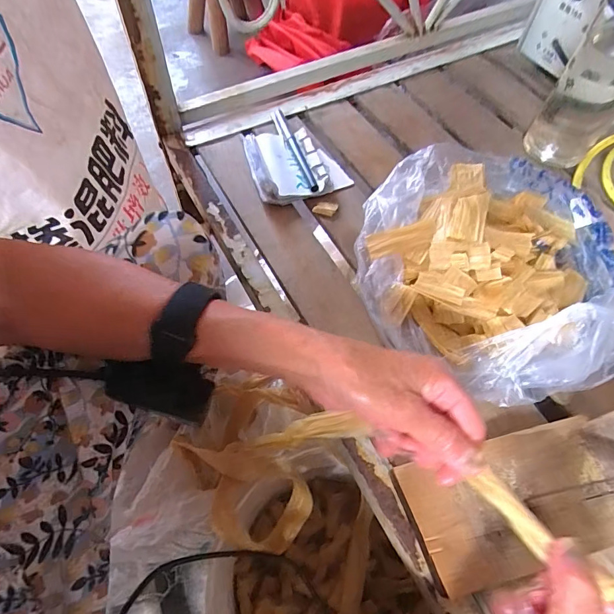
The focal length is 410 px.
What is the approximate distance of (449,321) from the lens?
0.363m

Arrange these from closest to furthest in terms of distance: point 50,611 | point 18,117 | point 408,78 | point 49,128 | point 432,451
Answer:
point 432,451 < point 50,611 < point 18,117 < point 49,128 < point 408,78

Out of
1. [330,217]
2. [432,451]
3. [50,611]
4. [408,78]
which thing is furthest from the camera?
[408,78]

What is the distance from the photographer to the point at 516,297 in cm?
35.7

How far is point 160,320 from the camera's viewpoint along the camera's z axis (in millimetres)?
254

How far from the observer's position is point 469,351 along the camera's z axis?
33.5 centimetres

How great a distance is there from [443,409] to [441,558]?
4.12 inches

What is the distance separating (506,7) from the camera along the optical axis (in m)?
0.647

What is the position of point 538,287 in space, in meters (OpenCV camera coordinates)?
(0.199, -0.016, 0.368)

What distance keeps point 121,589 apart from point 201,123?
0.633 m

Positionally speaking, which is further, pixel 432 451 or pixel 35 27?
pixel 35 27

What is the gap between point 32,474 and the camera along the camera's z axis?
0.284 metres

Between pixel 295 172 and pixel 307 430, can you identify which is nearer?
pixel 307 430

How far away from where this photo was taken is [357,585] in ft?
1.433

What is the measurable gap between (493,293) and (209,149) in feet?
1.151

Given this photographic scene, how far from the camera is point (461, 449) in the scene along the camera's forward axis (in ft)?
0.799

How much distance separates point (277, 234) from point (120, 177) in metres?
0.180

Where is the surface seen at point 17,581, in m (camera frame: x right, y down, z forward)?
(-0.187, 0.177, 0.250)

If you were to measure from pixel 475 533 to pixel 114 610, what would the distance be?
0.532m

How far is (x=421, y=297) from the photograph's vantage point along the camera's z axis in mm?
368

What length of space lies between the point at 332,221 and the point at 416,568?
1.046 feet

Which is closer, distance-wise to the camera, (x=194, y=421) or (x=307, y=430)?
(x=194, y=421)

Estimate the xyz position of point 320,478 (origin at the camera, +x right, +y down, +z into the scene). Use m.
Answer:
(0.018, 0.226, 0.532)
